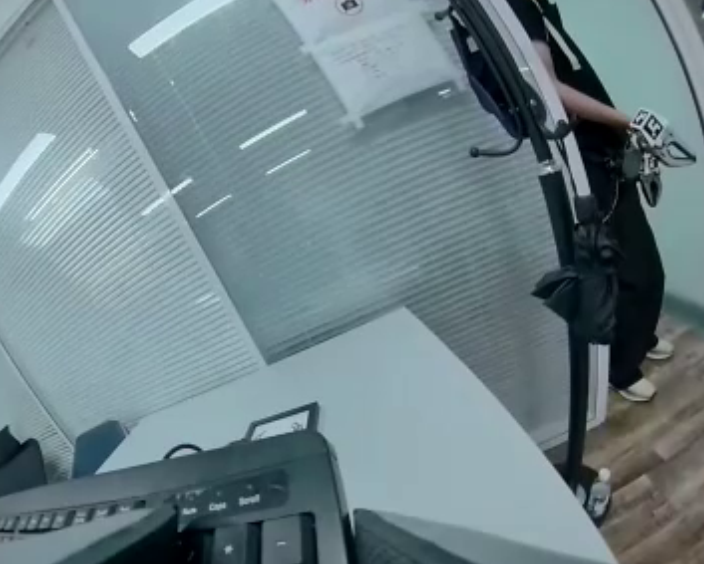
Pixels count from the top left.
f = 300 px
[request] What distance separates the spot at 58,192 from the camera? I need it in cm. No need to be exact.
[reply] 69 cm
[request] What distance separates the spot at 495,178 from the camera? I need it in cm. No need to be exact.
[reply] 83 cm
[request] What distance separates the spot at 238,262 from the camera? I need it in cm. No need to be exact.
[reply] 81 cm
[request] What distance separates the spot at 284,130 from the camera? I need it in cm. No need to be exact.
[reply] 76 cm
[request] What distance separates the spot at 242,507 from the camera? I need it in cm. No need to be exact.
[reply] 7 cm
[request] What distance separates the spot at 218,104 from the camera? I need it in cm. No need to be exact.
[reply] 73 cm
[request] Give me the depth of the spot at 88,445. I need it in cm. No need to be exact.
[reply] 69 cm
